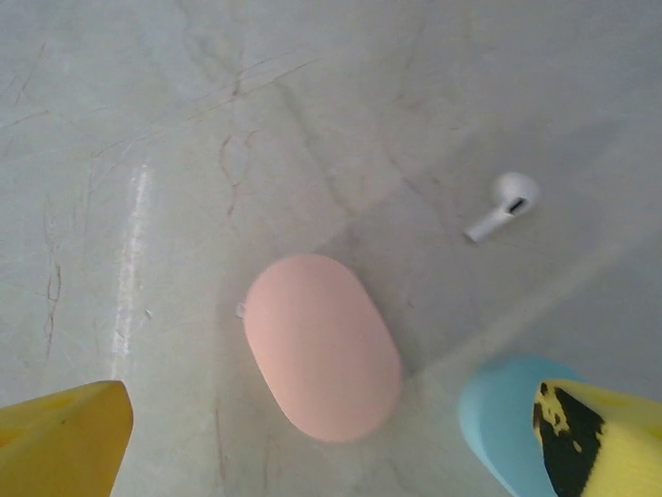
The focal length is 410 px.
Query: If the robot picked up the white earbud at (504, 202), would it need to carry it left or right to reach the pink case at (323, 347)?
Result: Left.
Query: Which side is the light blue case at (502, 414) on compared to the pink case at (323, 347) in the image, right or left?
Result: Right.
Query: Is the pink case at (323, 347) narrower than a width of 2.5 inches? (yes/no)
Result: Yes.
